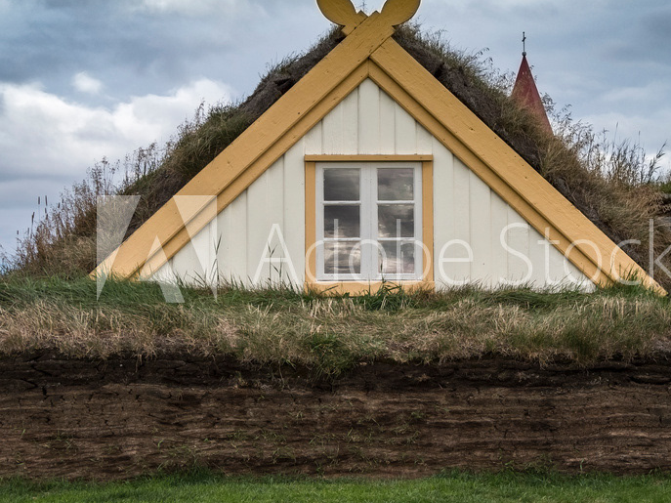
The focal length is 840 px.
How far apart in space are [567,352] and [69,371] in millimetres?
4266

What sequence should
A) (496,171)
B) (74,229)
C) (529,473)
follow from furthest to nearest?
(74,229), (496,171), (529,473)

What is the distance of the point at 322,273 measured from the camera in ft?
30.4

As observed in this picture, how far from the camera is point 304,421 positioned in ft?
23.6

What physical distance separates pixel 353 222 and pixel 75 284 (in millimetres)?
2949

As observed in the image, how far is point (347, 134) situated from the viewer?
30.5 ft

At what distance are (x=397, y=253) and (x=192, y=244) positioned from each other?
2.22 meters

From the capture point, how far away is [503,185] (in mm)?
9152

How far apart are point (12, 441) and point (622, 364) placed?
17.2 ft

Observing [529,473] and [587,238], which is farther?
[587,238]

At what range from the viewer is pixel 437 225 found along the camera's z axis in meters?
9.17

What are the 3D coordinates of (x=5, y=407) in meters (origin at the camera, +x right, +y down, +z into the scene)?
(-2.80, 1.33, 7.36)

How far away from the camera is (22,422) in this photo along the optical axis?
24.1ft

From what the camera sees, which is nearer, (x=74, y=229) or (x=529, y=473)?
(x=529, y=473)

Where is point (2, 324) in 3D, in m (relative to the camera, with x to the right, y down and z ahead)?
(-2.96, 0.65, 7.71)

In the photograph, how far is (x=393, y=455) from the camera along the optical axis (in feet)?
23.3

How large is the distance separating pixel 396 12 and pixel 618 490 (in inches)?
219

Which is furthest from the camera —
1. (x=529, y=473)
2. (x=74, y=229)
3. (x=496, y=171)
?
(x=74, y=229)

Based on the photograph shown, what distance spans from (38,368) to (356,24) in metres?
4.88

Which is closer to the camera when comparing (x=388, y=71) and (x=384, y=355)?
(x=384, y=355)

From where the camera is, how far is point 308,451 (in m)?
7.17

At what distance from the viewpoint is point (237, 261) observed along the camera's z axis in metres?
9.25

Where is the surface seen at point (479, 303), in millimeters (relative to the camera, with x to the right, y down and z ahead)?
(1414, 509, 8244)
